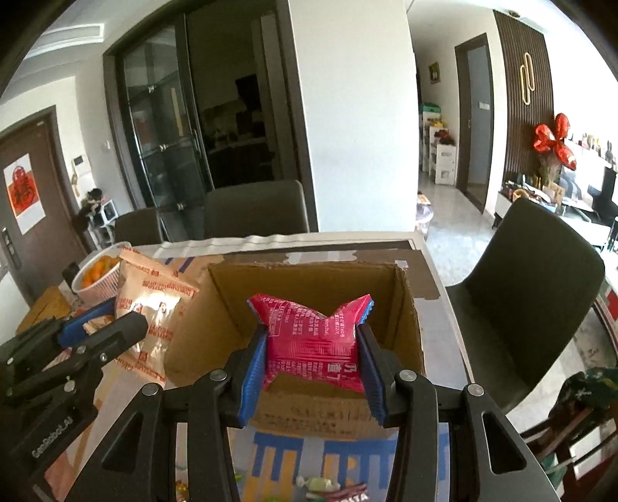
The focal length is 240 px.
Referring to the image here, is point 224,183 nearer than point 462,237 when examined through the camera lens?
No

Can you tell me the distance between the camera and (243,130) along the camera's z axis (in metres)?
3.044

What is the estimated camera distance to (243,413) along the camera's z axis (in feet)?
0.207

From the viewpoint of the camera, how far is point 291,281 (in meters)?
0.270

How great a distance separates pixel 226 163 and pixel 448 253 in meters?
3.182

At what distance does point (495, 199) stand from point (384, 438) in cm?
255.1

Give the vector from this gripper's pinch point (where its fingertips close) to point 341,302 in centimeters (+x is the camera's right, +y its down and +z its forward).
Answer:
(3.3, 0.7, 14.9)

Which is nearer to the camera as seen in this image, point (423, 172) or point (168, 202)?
point (168, 202)

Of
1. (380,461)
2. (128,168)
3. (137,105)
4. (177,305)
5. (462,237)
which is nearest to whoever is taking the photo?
(177,305)

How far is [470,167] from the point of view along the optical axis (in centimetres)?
259.5

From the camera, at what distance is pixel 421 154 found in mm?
3328

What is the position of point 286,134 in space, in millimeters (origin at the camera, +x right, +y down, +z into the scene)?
(-161, -806, 1293)

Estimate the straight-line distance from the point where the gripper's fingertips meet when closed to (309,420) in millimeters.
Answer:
102

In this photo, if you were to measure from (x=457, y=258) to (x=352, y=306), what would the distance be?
186.7cm

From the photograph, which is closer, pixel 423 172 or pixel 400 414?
pixel 400 414

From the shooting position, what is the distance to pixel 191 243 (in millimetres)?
689

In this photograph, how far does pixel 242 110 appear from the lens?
111.96 inches

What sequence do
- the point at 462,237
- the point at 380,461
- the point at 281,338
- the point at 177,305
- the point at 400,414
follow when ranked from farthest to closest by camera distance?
the point at 462,237 → the point at 380,461 → the point at 177,305 → the point at 281,338 → the point at 400,414

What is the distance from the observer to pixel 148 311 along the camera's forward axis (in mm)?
122

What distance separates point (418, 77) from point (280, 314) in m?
5.160

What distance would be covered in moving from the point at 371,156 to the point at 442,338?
1100 mm

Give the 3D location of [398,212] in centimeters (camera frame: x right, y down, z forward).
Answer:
(51.0, -32.1, 133.0)

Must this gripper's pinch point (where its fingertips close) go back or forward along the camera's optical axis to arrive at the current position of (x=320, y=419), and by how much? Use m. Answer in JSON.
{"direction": "forward", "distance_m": 0.035}

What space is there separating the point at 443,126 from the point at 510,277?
343.2 cm

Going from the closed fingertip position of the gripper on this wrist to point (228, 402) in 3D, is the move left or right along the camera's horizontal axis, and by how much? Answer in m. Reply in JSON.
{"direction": "left", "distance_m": 0.029}

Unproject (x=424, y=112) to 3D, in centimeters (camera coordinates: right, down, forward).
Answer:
(175.3, -240.6, 287.3)

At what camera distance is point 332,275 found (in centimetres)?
25.6
